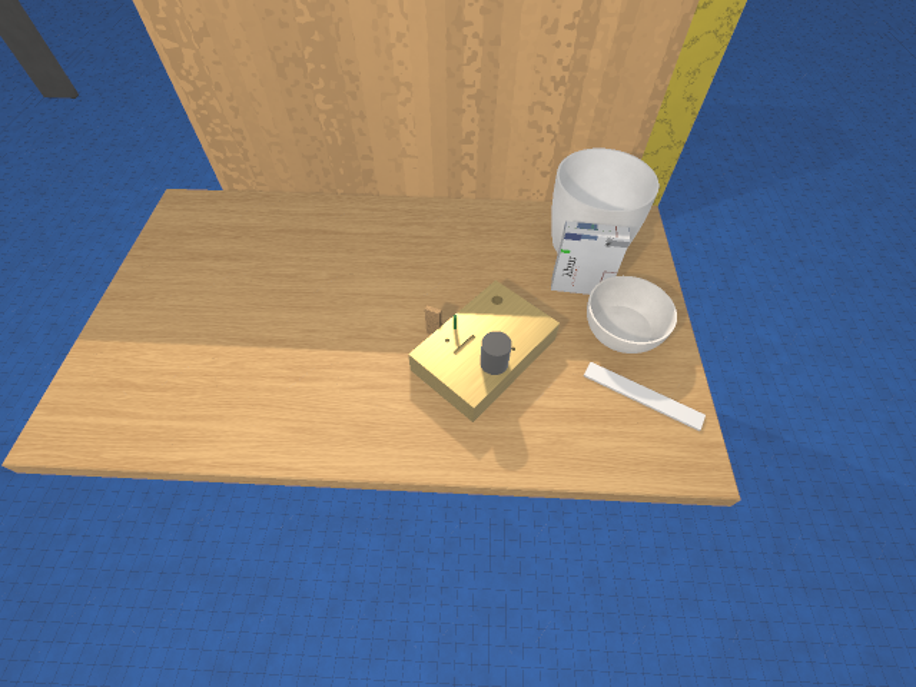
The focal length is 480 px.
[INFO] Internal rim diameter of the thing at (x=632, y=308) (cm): 11.3
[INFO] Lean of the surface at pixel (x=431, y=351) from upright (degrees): 90
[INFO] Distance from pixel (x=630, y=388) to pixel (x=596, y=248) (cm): 19.6
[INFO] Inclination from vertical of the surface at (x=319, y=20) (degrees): 0
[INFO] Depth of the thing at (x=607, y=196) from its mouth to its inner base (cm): 12.2
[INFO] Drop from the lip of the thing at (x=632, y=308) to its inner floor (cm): 4.5
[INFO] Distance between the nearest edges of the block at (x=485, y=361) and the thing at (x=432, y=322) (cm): 0.8
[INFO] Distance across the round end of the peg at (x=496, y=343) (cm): 3.7
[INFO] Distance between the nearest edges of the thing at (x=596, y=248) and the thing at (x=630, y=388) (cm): 12.5
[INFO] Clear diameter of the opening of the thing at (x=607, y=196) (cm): 13.9
